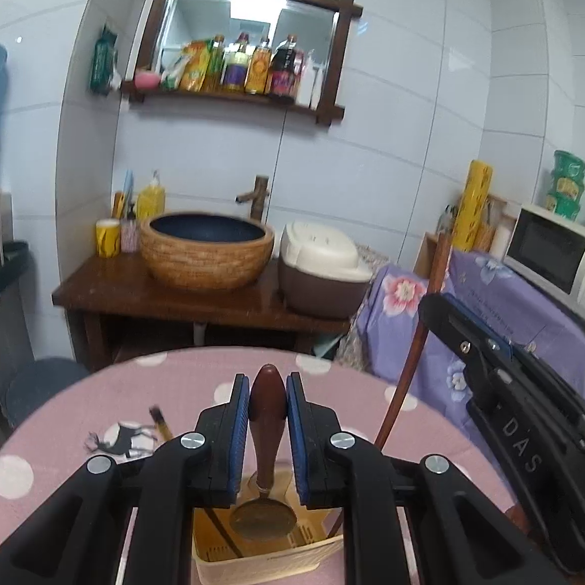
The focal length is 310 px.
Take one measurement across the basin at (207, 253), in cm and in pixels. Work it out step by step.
True size ≈ 34.6 cm
Edge pixels: (139, 245), (269, 258)
Size in pixels = √((269 − 139)² + (258 − 245)²) = 131 px
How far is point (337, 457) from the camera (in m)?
0.072
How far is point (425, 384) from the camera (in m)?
0.769
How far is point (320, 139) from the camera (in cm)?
98.3
